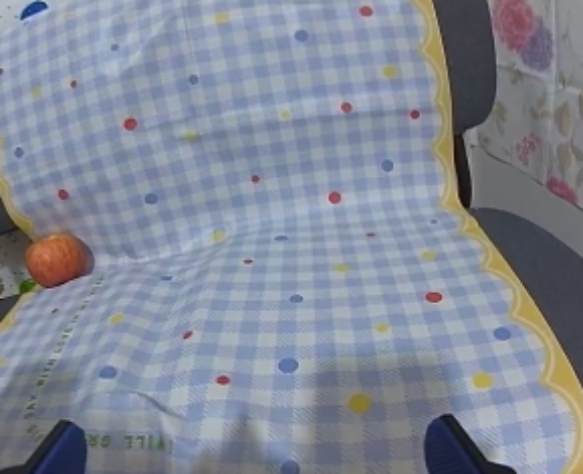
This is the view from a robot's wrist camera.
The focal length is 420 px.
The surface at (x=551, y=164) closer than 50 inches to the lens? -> Yes
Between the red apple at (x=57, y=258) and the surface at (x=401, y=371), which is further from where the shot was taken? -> The red apple at (x=57, y=258)
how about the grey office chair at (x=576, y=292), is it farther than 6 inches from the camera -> Yes
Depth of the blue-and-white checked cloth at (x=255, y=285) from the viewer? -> 15.5 inches
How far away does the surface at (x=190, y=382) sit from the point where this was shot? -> 11.1 inches
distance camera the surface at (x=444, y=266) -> 15.4 inches
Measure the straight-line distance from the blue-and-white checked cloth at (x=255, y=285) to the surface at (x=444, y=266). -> 7.2 inches
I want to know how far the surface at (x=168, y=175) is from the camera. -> 19.3 inches
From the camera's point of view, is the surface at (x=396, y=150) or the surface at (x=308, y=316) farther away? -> The surface at (x=396, y=150)
